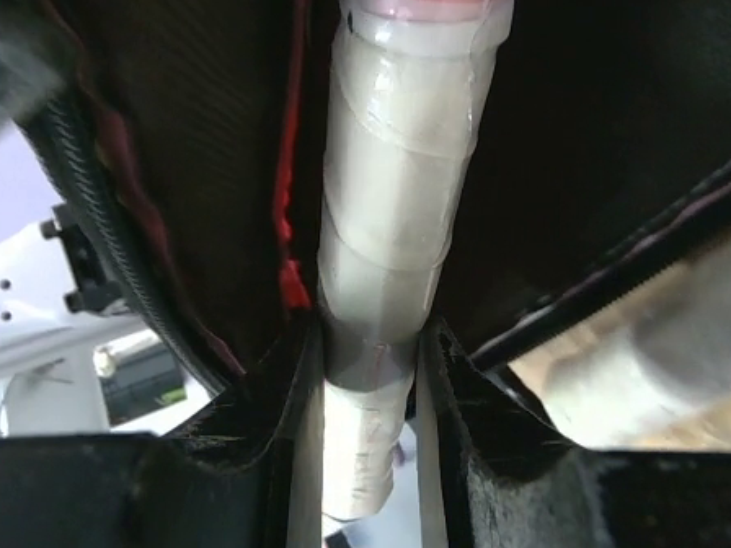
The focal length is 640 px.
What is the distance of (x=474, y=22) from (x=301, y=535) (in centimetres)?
7.8

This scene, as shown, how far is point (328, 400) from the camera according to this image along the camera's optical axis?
145mm

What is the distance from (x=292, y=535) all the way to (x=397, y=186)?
0.182 ft

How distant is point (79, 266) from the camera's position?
0.384 m

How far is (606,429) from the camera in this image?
0.671ft

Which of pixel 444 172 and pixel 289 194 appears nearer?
pixel 444 172

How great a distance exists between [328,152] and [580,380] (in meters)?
0.135

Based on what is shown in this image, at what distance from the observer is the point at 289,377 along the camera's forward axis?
10.2cm

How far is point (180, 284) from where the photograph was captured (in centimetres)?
12.2

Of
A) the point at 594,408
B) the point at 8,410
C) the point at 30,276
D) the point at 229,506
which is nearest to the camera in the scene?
the point at 229,506

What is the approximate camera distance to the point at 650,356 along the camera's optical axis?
0.173 metres

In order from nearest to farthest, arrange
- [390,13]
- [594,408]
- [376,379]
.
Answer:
[390,13], [376,379], [594,408]

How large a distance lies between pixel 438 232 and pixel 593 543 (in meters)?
0.080

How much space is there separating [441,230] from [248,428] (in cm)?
5.2

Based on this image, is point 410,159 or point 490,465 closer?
point 490,465

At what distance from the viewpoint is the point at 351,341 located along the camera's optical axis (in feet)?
0.436

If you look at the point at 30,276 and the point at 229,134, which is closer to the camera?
the point at 229,134

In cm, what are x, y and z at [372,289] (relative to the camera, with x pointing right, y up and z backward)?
(0.1, -0.3, -12.3)

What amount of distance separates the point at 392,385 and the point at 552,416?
4.49 inches

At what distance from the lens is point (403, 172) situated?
0.105m

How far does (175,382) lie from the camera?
117.98 inches

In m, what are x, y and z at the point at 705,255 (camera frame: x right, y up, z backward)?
(0.077, 0.004, -0.142)

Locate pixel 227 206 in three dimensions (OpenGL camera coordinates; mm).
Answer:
(-26, 13, -119)
